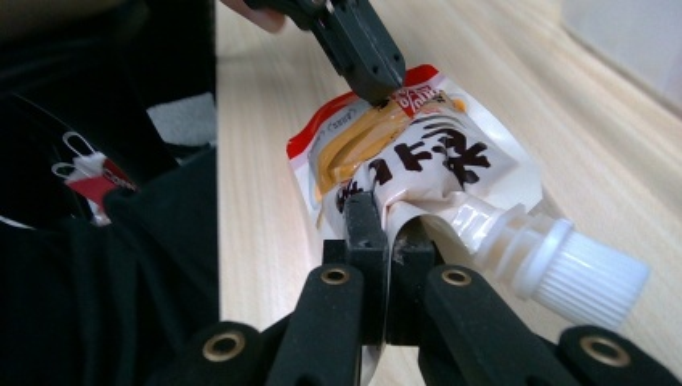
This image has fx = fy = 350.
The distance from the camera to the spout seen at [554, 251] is 8 cm.
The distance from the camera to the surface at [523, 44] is 20 cm.
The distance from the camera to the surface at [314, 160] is 16 cm.
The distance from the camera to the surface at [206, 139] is 129 cm.
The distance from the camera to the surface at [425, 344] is 7 cm.
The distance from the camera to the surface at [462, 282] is 7 cm.
